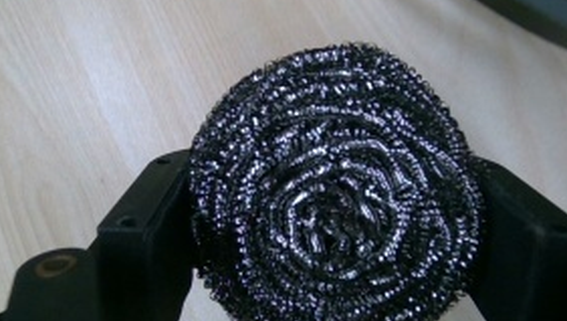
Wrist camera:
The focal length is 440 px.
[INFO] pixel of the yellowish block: Not in frame.
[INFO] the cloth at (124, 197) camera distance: Cloth not found.
[INFO] round steel-wool scrubber in frame: Yes.
